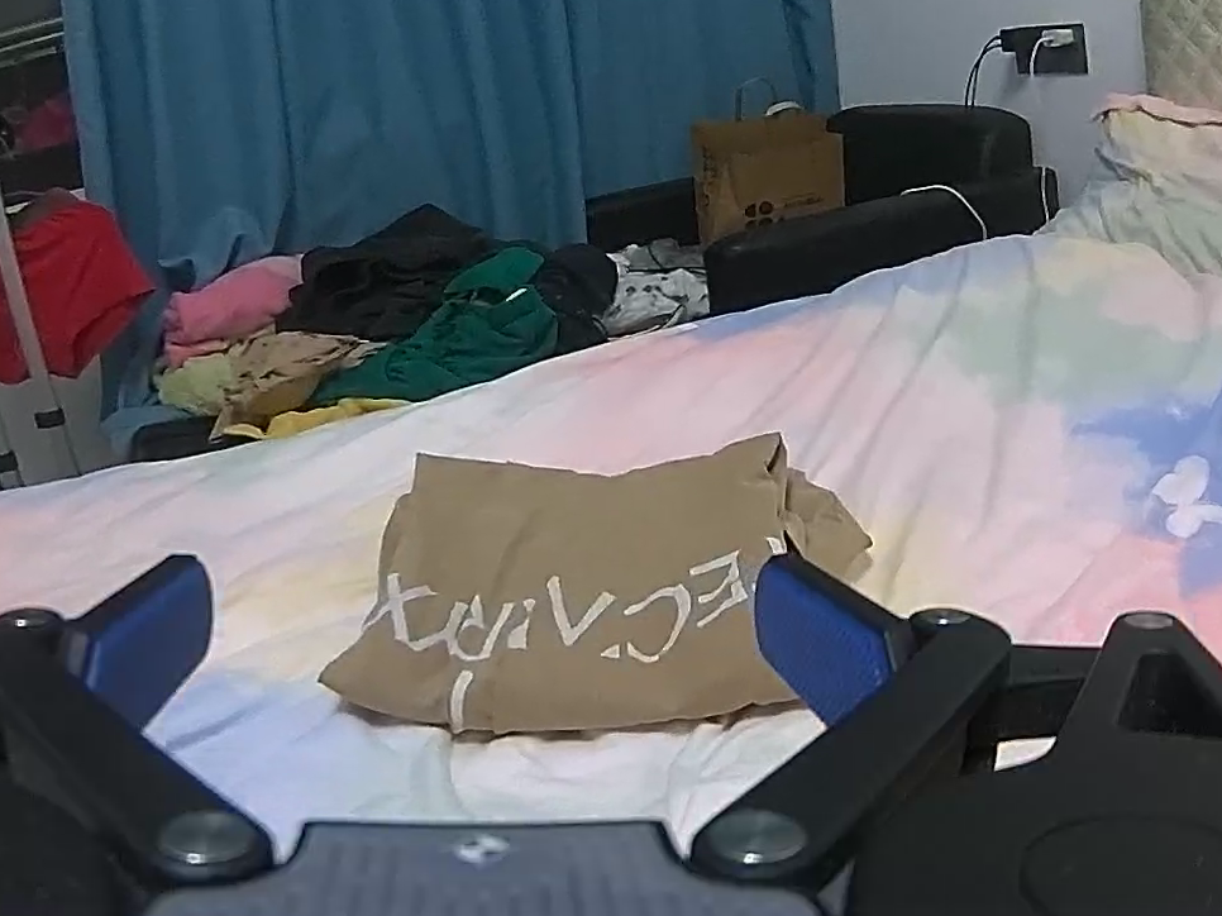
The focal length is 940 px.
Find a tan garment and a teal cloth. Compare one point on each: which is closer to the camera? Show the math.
Tan garment: pixel (535, 600), depth ≈ 42.9 cm
Teal cloth: pixel (493, 327), depth ≈ 136.7 cm
Comparison: 42.9 < 136.7
Closer to the camera: tan garment
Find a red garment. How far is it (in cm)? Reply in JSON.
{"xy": [86, 286], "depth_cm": 137.2}
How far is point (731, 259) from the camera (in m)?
1.235
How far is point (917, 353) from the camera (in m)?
0.706
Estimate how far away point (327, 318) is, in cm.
147.4
